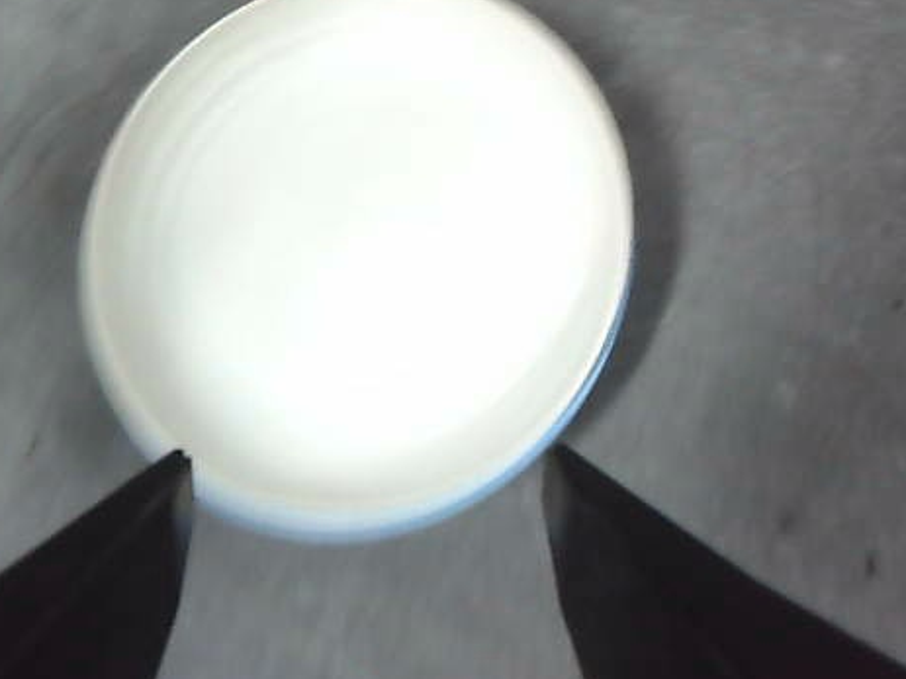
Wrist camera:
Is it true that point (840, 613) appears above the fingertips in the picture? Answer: no
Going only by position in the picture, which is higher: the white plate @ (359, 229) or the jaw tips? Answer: the white plate @ (359, 229)
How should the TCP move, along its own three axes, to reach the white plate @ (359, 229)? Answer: 0.002m to the left, then 0.036m down, then 0.213m forward
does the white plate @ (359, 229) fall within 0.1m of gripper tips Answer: no
